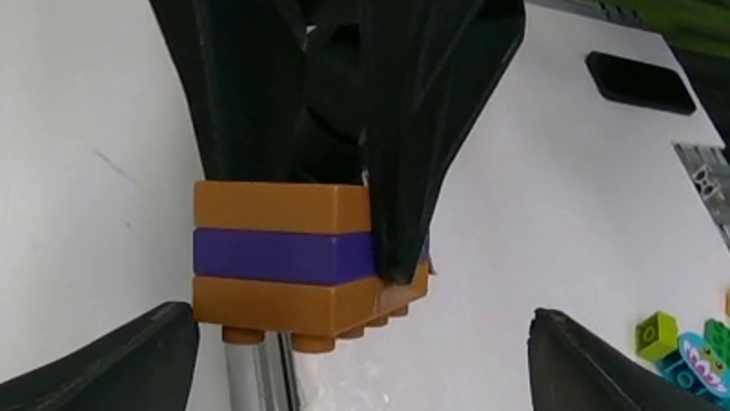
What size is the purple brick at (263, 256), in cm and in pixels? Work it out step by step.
True size ≈ 3.6 cm
Edges: (195, 255), (371, 260)
Size in pixels = √((371 - 195)² + (260 - 255)²) = 176 px
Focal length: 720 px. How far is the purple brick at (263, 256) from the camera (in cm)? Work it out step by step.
Depth = focal length · true size / size in pixels = 720 · 3.6 / 176 = 14.7 cm
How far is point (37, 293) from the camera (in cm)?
44.8
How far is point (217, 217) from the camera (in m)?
0.15
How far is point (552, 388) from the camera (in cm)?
12.9
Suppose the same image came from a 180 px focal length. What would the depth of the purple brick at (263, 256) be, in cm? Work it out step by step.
Depth = focal length · true size / size in pixels = 180 · 3.6 / 176 = 3.7 cm
